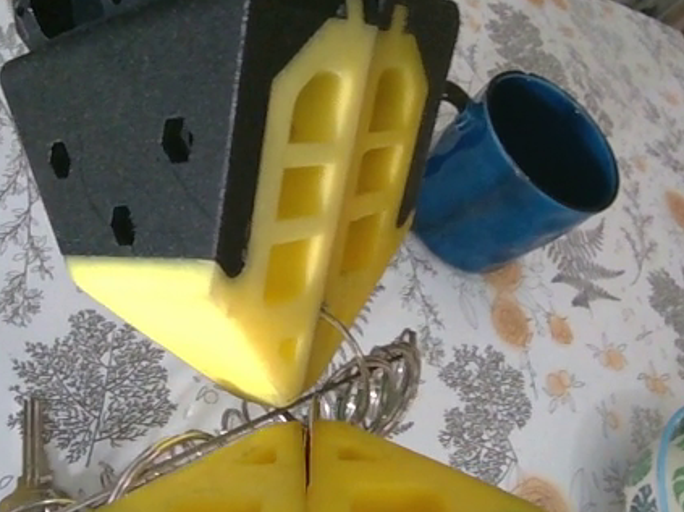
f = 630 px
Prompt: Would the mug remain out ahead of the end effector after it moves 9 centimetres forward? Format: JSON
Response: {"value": true}

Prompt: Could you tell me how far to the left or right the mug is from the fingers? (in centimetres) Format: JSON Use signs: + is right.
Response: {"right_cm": 10.2}

